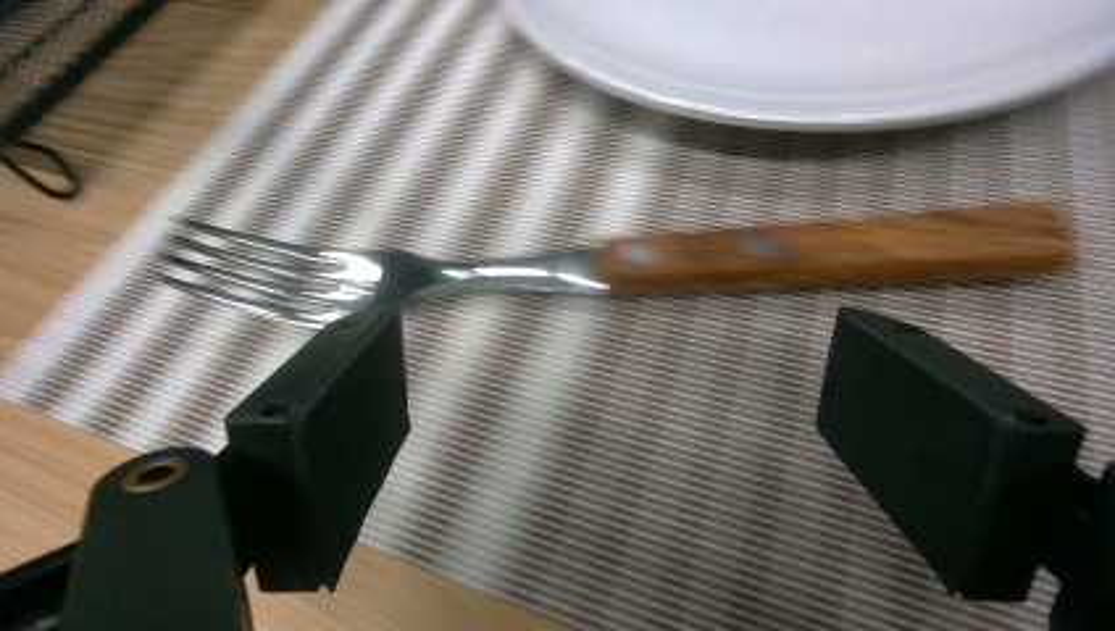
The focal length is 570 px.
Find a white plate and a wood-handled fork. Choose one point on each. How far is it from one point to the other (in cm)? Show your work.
White plate: pixel (779, 64), depth: about 16.3 cm
Wood-handled fork: pixel (303, 285), depth: about 15.2 cm
Offset in the image plane: about 14.6 cm
Depth offset = 16.3 - 15.2 = 1.1 cm
Distance = sqrt(offset in the image plane^2 + depth offset^2) = sqrt(14.6^2 + 1.1^2) = 14.6 cm
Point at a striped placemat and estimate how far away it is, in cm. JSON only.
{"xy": [621, 487], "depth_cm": 11.3}
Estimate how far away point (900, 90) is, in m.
0.134
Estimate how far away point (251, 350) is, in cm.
14.3
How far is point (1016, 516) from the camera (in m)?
0.063
